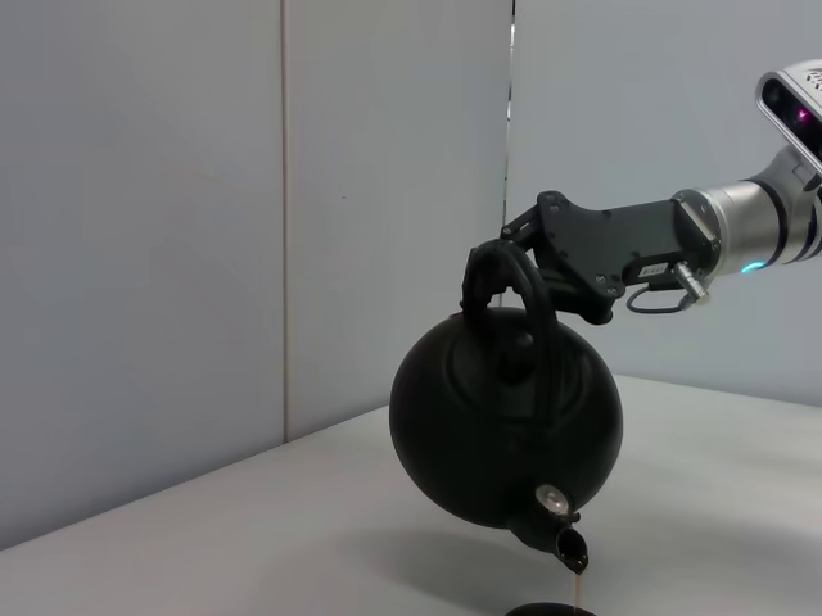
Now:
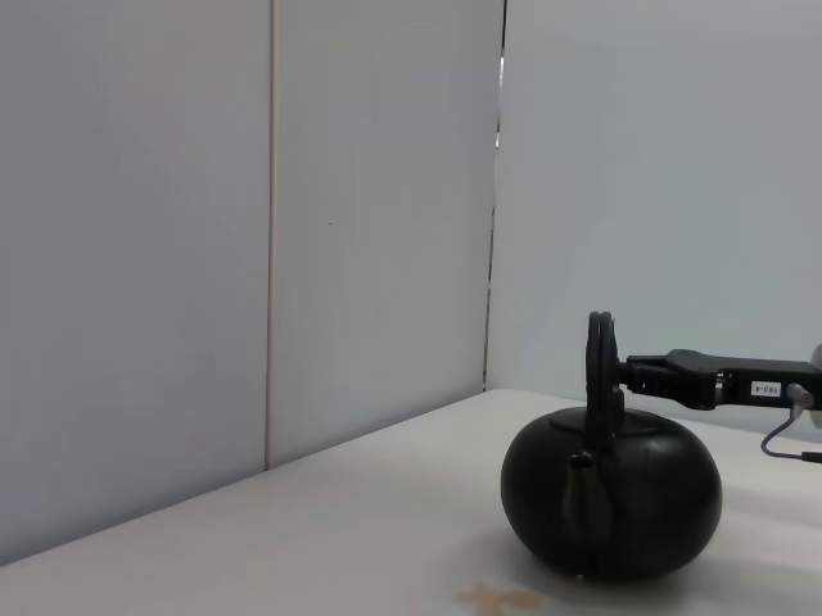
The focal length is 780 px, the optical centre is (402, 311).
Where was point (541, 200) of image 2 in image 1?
[553, 170]
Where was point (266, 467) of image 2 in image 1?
[285, 440]
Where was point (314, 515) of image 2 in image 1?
[334, 486]
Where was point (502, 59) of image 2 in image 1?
[513, 27]
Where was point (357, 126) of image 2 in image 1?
[368, 99]
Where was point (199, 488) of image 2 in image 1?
[221, 461]
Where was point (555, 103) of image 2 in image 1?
[566, 70]
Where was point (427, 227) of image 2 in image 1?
[439, 200]
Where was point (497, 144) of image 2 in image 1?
[508, 114]
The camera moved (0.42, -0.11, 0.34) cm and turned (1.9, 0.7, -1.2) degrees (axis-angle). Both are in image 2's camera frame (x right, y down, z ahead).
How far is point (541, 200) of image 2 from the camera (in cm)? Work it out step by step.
Match in image 1: (553, 170)
Lens distortion: small
Without the rotation = (553, 170) rotated by (-1.9, -0.7, 1.2) degrees = (545, 200)
Parallax in x = 545 - 541 = 4 px, too small to triangulate
Depth ~ 93.2 cm
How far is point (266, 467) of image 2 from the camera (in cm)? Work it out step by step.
Match in image 1: (285, 440)
Lens distortion: small
Without the rotation = (285, 440) rotated by (-1.9, -0.7, 1.2) degrees = (272, 464)
Parallax in x = 272 - 266 = 6 px, too small to triangulate
Depth ~ 67.2 cm
